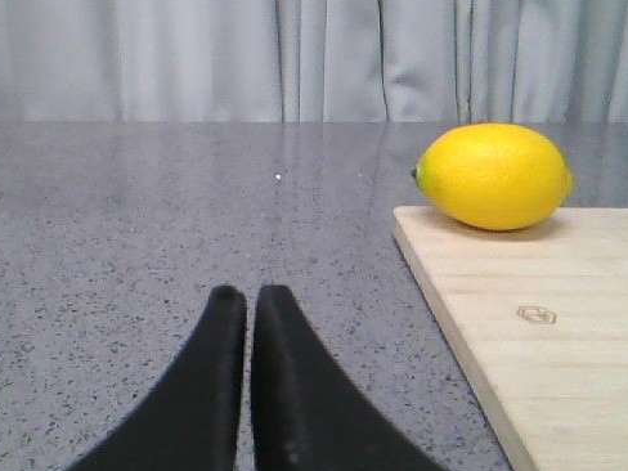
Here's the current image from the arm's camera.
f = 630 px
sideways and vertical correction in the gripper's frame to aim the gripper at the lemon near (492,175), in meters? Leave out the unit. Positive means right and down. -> (0.143, 0.071)
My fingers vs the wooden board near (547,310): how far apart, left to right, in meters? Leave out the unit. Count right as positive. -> 0.145
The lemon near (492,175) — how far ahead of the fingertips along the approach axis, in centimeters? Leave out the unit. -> 24.1
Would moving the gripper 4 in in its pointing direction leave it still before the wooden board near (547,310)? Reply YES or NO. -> YES
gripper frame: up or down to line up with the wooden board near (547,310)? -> down
